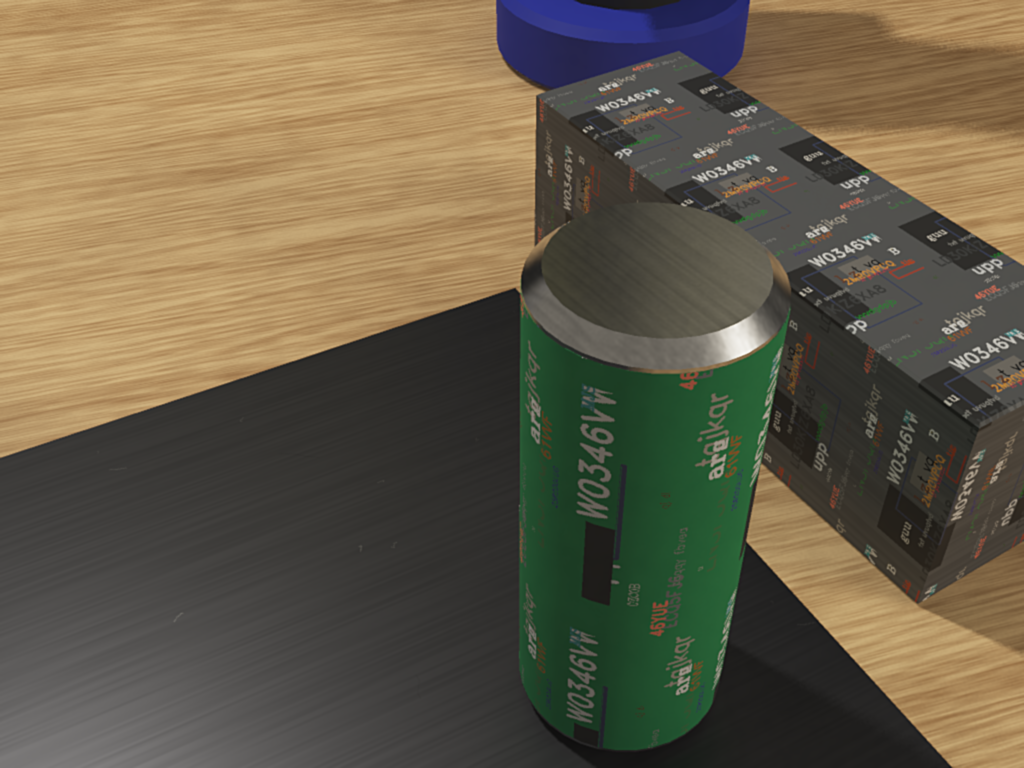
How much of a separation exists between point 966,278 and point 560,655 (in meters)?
0.16

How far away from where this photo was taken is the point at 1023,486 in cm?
33.3

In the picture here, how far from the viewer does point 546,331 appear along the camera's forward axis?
0.23 meters

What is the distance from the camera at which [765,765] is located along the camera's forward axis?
0.995 ft

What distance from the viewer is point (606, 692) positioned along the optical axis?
0.29 metres

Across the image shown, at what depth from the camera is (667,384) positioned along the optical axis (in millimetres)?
221

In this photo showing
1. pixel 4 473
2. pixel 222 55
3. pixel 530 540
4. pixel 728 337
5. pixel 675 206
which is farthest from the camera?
pixel 222 55

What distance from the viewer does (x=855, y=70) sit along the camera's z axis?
58.4cm

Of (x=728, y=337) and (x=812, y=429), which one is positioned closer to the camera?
(x=728, y=337)

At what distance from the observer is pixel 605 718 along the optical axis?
0.961 feet

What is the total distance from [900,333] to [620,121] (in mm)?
132

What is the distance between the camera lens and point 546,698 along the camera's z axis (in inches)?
11.87

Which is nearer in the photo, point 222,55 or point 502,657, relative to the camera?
point 502,657

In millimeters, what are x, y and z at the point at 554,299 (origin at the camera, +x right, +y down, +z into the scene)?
(8, -16, 228)

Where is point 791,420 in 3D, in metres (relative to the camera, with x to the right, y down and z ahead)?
(0.084, 0.011, 0.361)

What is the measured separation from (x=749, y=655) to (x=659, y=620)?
0.07 metres

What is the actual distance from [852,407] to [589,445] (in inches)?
4.99
